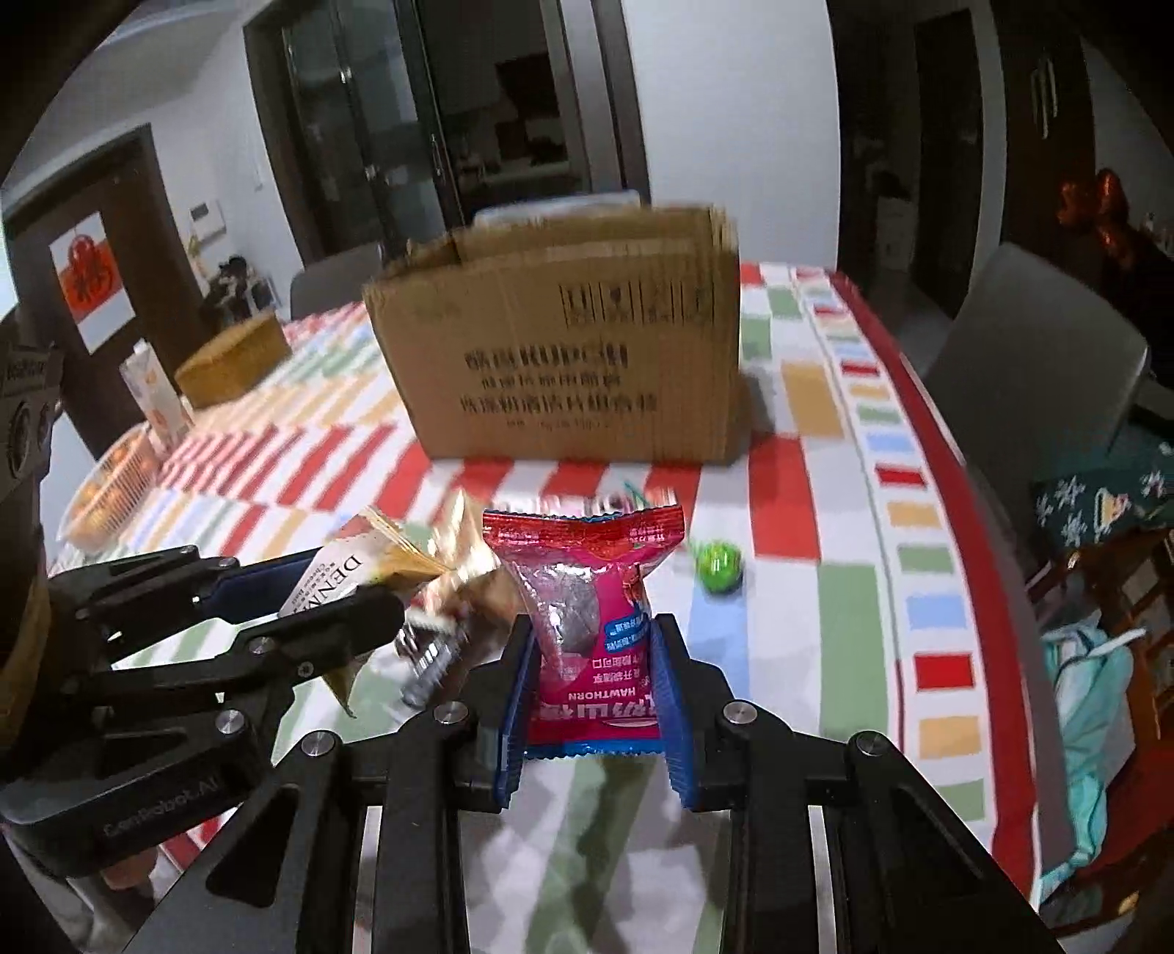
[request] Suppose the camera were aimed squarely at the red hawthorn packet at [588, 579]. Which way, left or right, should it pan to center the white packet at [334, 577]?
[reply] Left
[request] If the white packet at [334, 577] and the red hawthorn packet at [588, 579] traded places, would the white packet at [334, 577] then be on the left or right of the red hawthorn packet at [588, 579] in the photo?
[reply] Right
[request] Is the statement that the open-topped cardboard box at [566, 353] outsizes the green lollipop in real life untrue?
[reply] No
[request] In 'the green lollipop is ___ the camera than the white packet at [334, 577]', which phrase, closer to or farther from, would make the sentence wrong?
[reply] Closer to
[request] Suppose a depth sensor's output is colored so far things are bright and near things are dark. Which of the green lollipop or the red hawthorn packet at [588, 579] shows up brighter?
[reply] The green lollipop
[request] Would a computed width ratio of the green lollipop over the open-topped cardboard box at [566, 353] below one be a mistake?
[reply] No
